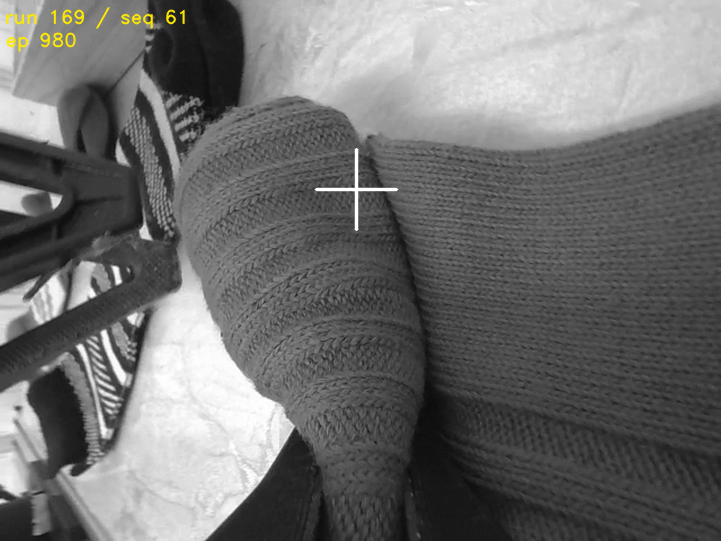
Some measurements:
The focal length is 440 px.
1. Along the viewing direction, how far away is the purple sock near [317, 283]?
8.0 cm
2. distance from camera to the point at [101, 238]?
9.4 cm
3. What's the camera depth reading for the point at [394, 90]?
11.2 cm
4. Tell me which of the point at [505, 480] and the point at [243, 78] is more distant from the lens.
the point at [243, 78]
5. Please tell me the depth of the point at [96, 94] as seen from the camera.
28.8 cm
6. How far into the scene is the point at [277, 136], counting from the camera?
9.3 cm
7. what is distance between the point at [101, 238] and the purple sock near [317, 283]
5.0 cm
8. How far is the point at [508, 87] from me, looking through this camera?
8.9 cm
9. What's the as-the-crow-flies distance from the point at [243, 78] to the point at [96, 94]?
18.0 cm
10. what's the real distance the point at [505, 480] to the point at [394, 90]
9.0 cm
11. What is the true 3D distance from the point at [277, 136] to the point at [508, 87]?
4.8 cm
